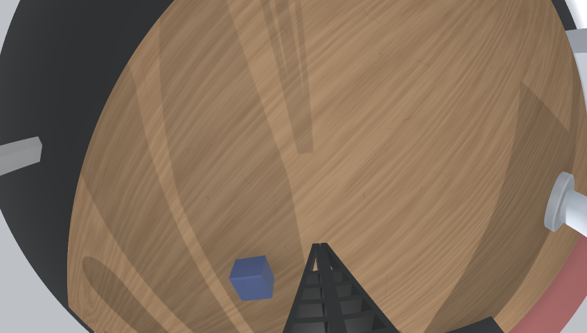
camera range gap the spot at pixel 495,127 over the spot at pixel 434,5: 0.021m.
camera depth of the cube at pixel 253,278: 0.124m.
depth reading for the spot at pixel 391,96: 0.119m.
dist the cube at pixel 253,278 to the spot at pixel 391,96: 0.144m.
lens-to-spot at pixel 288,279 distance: 0.152m.
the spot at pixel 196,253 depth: 0.147m.
